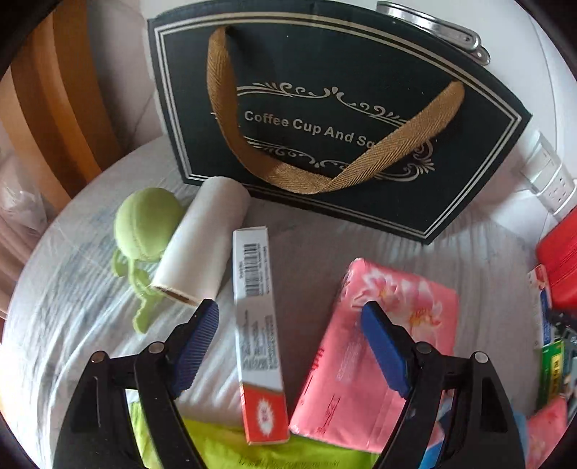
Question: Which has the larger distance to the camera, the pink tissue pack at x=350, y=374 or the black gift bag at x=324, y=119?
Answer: black gift bag

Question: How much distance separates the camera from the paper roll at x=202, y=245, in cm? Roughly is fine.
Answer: 14

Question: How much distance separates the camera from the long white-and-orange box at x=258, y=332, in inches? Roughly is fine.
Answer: 4

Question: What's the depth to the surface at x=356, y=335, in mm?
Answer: 110

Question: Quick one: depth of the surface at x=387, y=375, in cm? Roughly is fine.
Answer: 7

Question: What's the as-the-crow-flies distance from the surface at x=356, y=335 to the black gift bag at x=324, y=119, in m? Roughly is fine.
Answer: 0.13

